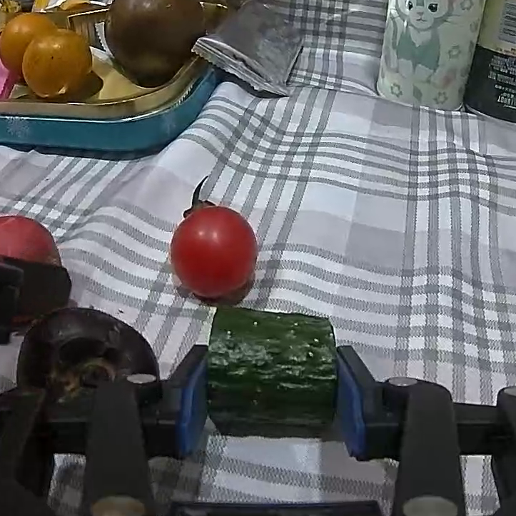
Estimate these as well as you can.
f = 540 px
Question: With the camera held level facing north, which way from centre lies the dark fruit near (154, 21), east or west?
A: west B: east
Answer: A

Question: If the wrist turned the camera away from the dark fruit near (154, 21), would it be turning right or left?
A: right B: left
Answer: A

